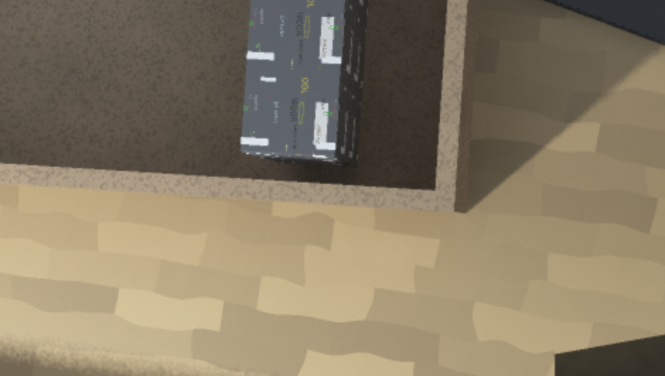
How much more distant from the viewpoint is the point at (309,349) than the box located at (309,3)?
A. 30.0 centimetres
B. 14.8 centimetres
B. 14.8 centimetres
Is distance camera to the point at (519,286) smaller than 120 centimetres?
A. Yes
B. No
A. Yes
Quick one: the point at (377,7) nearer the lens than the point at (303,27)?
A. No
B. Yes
A. No
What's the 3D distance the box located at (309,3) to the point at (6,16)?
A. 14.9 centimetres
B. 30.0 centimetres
B. 30.0 centimetres
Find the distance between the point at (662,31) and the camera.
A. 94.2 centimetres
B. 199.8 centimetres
A. 94.2 centimetres
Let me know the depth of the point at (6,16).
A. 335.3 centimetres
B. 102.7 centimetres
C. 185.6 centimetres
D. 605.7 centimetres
B. 102.7 centimetres
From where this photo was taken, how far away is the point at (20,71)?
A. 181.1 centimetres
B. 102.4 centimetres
B. 102.4 centimetres
